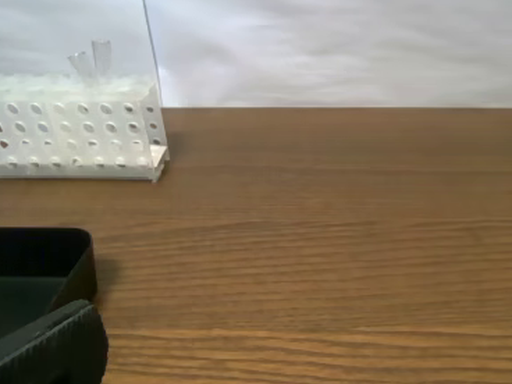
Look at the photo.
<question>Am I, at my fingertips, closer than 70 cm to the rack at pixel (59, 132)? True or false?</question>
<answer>true</answer>
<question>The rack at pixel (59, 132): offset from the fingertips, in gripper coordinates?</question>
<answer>26.8 cm left, 8.8 cm down, 34.3 cm forward</answer>
